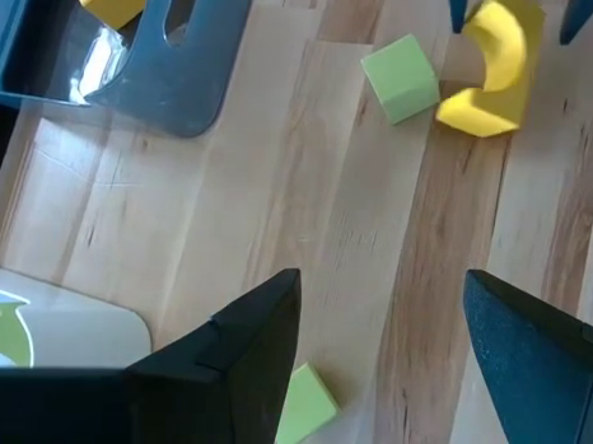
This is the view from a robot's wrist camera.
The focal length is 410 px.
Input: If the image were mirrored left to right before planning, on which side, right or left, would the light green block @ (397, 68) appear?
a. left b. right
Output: a
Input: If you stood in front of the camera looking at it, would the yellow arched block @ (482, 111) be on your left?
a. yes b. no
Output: a
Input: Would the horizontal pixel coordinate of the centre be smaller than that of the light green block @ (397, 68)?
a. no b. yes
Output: b
